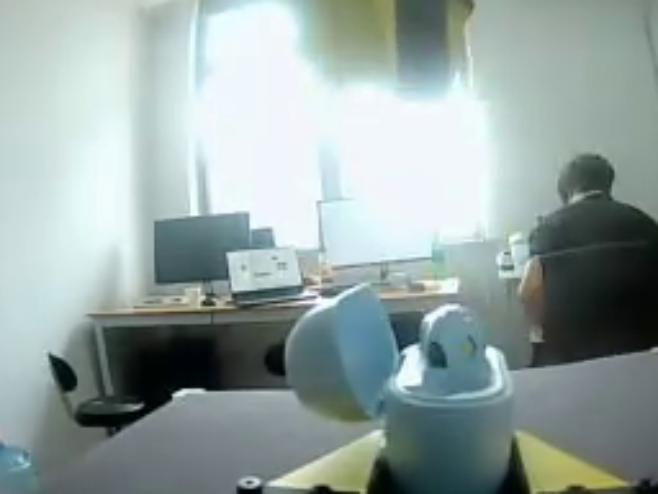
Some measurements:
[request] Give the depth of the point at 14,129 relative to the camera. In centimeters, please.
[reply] 203.6
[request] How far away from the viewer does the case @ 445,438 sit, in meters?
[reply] 0.083
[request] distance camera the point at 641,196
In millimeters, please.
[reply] 2481
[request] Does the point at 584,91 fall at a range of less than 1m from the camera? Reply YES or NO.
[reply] NO
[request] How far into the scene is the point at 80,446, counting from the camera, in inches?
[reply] 87.6
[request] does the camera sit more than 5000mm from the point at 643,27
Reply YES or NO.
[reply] NO
